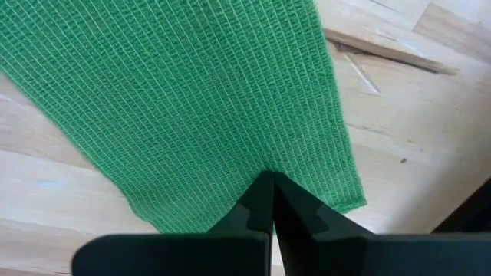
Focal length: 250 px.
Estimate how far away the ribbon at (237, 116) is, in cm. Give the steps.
Physical size: about 11.0 cm
Opposite edges: (49, 116), (342, 116)
Size in pixels = 342 - 49 = 293 px
Distance from the camera = focal length * physical size / size in pixels = 250 * 11.0 / 293 = 9.4 cm
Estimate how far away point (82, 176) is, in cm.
10.8
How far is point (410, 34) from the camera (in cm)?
8.1
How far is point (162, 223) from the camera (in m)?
0.12
